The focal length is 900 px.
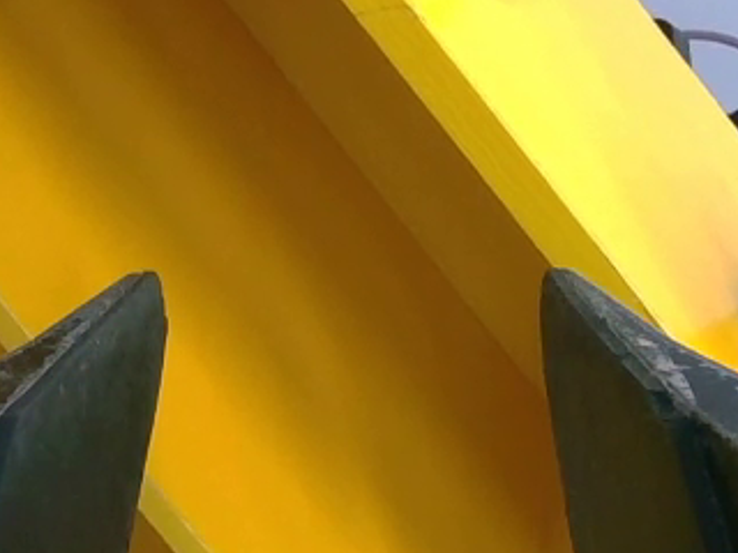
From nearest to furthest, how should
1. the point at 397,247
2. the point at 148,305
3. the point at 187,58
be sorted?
the point at 148,305
the point at 187,58
the point at 397,247

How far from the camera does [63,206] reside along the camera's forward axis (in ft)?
1.00

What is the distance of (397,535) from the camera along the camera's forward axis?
34.8cm

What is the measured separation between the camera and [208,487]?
0.963 ft

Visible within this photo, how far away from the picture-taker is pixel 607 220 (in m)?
0.21

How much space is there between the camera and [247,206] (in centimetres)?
37.7

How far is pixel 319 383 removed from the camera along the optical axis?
0.36m

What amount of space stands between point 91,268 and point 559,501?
9.91 inches

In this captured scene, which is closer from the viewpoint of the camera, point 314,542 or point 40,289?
point 40,289

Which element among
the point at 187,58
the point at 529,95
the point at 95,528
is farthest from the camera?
the point at 187,58

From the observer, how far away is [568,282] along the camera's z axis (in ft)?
0.45

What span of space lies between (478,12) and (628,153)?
0.06 m

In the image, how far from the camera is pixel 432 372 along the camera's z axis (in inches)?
16.34

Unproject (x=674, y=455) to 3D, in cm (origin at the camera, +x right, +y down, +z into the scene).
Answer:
(2.9, 1.7, 8.8)

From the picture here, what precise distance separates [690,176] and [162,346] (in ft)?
0.66

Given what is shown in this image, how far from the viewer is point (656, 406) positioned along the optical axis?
9.3 centimetres

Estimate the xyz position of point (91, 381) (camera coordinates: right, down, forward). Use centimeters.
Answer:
(-3.3, 1.2, 10.9)

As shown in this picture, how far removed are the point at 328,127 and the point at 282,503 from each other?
0.672ft

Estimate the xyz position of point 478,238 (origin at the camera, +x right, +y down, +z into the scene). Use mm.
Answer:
(54, -20, 450)

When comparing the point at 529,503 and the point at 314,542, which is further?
the point at 529,503

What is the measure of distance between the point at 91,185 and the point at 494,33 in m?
0.17

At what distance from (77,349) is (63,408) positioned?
0.036 ft

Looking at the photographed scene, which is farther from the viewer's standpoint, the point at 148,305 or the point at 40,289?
the point at 40,289
